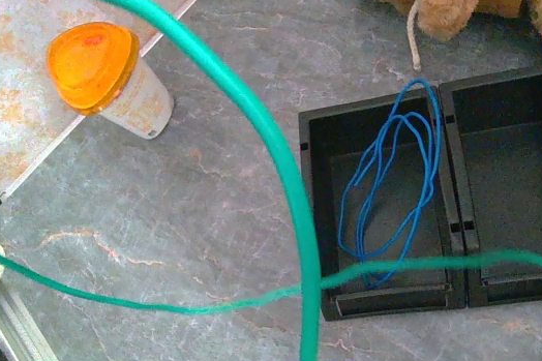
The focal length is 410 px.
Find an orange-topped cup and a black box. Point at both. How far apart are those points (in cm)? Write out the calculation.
Orange-topped cup: at (99, 73), depth ≈ 38.9 cm
Black box: at (536, 177), depth ≈ 37.0 cm
Offset in the image plane ≈ 42.6 cm
Depth offset = 38.9 - 37.0 = 1.9 cm
Straight-line distance = sqrt(offset in the image plane^2 + depth offset^2) = sqrt(42.6^2 + 1.9^2) = 42.6 cm
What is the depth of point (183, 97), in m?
0.49
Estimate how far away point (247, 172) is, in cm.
44.7
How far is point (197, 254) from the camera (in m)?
0.44
